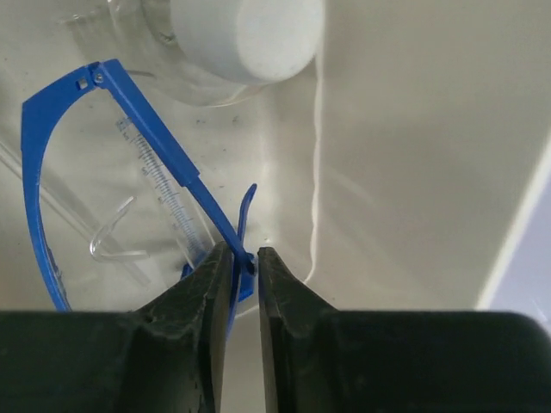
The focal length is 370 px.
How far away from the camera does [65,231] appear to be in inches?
7.62

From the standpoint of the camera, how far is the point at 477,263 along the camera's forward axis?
145 mm

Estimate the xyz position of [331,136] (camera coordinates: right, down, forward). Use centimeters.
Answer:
(2.9, -3.6, 19.4)

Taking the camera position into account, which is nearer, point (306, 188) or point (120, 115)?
point (120, 115)

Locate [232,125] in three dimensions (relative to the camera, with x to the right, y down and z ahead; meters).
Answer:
(-0.026, -0.048, 0.221)

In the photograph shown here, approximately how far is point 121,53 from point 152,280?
0.416 feet

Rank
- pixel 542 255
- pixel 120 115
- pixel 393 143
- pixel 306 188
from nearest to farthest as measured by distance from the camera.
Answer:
pixel 393 143 → pixel 120 115 → pixel 306 188 → pixel 542 255

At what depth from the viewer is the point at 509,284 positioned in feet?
1.152

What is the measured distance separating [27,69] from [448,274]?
20.0 centimetres

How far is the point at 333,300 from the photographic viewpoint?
0.819 feet

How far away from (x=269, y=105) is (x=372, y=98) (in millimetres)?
77

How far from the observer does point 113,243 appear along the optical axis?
207 millimetres

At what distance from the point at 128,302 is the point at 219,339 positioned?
14.5cm

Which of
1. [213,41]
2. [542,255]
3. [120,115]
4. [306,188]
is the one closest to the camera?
[213,41]

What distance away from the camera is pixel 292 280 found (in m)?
0.102

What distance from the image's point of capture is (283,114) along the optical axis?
0.215 m

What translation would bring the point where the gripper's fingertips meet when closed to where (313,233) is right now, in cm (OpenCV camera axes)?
(3.7, 0.0, 9.3)

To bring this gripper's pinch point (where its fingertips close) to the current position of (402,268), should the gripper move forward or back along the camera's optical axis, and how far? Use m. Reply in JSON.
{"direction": "forward", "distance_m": 0.033}

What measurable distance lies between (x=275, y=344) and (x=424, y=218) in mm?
117

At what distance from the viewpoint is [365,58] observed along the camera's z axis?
0.517 feet

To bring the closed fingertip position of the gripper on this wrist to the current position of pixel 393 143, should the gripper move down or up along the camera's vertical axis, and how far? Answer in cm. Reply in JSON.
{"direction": "up", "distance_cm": 4.4}

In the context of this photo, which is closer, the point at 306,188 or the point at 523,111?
the point at 523,111

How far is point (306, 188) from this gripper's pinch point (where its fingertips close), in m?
0.090

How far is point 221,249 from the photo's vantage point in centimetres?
13.0

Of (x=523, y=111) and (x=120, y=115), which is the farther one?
(x=120, y=115)

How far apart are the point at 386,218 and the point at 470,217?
43 millimetres

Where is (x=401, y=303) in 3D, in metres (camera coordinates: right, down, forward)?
(0.063, 0.049, 0.191)
